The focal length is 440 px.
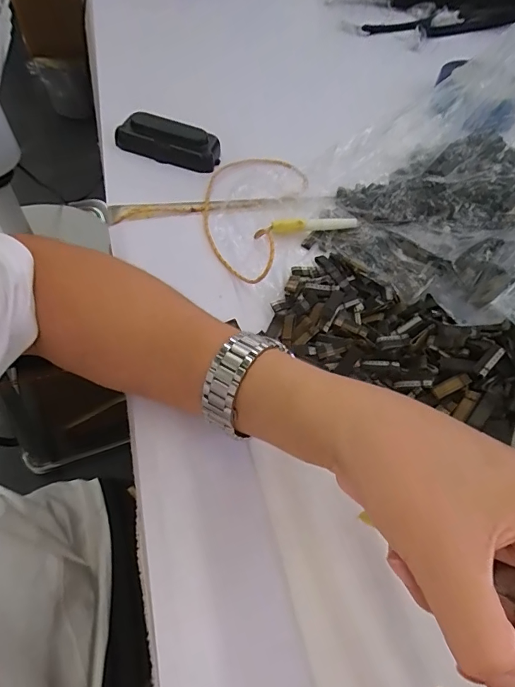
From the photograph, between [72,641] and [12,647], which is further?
[72,641]

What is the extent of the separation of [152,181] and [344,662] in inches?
17.64

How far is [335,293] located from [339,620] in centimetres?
23.3

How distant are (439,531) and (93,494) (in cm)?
40.5

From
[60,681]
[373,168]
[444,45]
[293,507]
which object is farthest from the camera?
[444,45]

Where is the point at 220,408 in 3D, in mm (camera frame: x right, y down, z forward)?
(-20, 36, 243)

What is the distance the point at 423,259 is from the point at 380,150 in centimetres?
12.0

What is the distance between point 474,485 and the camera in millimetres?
176

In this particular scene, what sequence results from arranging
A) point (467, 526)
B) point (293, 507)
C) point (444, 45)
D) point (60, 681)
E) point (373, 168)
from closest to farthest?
point (467, 526) < point (293, 507) < point (60, 681) < point (373, 168) < point (444, 45)

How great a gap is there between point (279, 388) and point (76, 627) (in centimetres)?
28.1

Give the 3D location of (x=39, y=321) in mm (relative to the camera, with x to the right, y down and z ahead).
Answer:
(-142, -14, 284)

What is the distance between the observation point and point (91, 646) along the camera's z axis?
359mm

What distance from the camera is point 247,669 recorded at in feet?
0.816

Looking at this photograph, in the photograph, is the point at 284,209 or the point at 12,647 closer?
the point at 12,647

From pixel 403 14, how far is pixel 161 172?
616 mm

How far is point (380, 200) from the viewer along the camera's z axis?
42.3cm

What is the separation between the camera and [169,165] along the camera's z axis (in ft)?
1.552

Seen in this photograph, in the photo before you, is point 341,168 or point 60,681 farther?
point 341,168

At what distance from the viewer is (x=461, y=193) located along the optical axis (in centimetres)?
40.9

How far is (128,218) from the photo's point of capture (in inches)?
16.21

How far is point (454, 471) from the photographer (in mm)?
179

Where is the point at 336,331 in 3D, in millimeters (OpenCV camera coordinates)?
(63, -10, 351)

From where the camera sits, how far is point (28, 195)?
73.7cm
